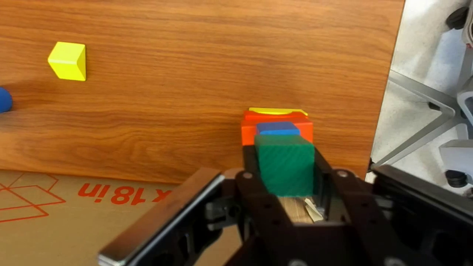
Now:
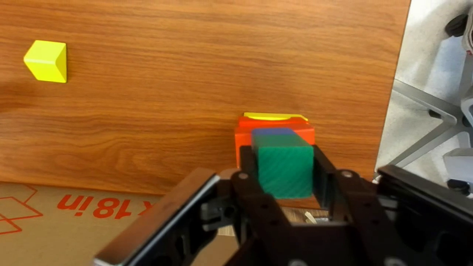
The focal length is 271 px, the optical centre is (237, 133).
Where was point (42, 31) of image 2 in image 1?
[63, 34]
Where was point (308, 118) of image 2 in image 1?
[307, 112]
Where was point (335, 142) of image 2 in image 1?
[333, 135]
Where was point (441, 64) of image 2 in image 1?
[442, 57]
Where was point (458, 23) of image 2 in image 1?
[459, 16]
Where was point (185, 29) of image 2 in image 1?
[194, 31]
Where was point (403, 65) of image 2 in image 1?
[404, 58]
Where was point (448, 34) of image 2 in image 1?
[449, 27]
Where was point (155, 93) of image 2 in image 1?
[166, 90]
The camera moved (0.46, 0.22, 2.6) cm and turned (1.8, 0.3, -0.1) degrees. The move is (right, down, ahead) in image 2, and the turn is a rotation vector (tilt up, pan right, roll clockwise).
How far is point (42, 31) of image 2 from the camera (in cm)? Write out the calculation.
Match in image 1: (63, 34)
Lens distortion: small
Without the rotation = (63, 34) rotated by (-1.8, -0.3, 0.1) degrees = (63, 43)
Shift in x = 63 - 42 = 21 px
Pixels from centre = 63 - 237 = -174 px
Depth = (focal length × move right - pixels from centre × move ahead) / shift = (271 × 0.46 - (-174) × 2.6) / 21 = (124.66 - (-452.4)) / 21 = 577.06 / 21 = 27.5 cm
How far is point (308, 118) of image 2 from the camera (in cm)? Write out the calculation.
Match in image 1: (307, 112)
Lens distortion: small
Without the rotation = (307, 112) rotated by (-1.8, -0.3, 0.1) degrees = (305, 121)
Shift in x = 305 - 308 = -3 px, too small to triangulate
Estimated depth ≈ 30.2 cm
